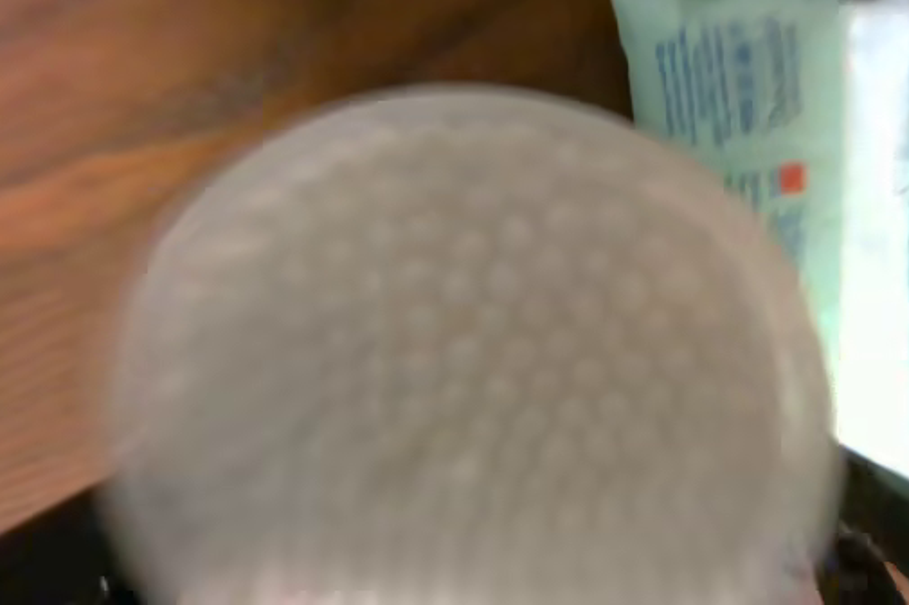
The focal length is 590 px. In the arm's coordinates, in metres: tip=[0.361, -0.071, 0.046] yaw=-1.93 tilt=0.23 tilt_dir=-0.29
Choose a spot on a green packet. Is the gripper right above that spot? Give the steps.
Green packet: pixel (843, 99)
Going straight down, the gripper lands at: (492, 367)
Error right in the picture ≈ 0.068 m
Error up in the picture ≈ 0.064 m
Picture right, in the arm's axes = (cos(yaw), sin(yaw)) = (cos(-1.93), sin(-1.93)) = (-0.352, -0.936)
Picture up, in the arm's axes = (-sin(yaw), cos(yaw)) = (0.936, -0.352)
Move = error right × picture right + error up × picture up = 0.068 × (-0.352, -0.936) + 0.064 × (0.936, -0.352) = (0.036, -0.086) m
Target = tip + move = (0.361, -0.071) + (0.036, -0.086) = (0.397, -0.157) m
Distance to move = √(0.036² + (-0.086)²) = 0.093 m
Lined up (within 0.02 m)? 0.093 ≥ 0.02, so no
